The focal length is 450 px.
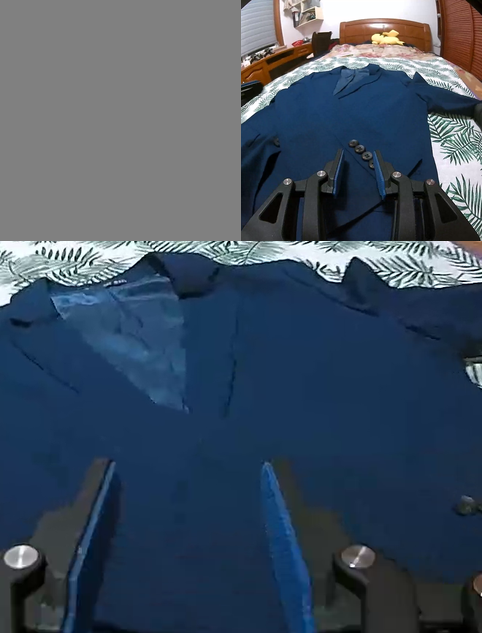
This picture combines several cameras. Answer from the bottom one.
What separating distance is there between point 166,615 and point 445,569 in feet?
0.446

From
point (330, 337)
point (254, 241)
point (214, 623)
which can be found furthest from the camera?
point (254, 241)

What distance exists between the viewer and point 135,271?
1.583 feet

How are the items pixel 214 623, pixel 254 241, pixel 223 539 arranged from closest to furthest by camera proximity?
pixel 214 623, pixel 223 539, pixel 254 241

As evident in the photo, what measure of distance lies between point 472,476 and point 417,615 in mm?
220

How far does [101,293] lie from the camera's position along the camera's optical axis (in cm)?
44.6

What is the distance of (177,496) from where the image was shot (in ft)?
0.831

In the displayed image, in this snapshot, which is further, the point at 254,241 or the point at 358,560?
the point at 254,241

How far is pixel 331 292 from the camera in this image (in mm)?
415

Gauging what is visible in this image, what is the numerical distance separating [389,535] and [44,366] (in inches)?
11.54

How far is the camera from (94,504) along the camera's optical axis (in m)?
0.093

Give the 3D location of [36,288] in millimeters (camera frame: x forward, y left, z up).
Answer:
(426, 218, 154)

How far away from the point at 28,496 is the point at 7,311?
263 mm

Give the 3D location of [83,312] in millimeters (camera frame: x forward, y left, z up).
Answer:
(418, 157, 122)

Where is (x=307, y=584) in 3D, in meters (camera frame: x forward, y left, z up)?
(0.075, -0.012, -0.026)

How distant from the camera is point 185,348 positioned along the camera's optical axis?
38.0 cm

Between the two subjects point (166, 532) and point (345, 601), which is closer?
point (345, 601)

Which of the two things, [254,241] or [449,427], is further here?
[254,241]

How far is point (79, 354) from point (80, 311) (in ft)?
0.263

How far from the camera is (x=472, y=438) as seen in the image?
0.279 m

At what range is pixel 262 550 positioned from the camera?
227 millimetres

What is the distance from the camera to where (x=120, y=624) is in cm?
18.7

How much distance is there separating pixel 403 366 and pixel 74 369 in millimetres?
268
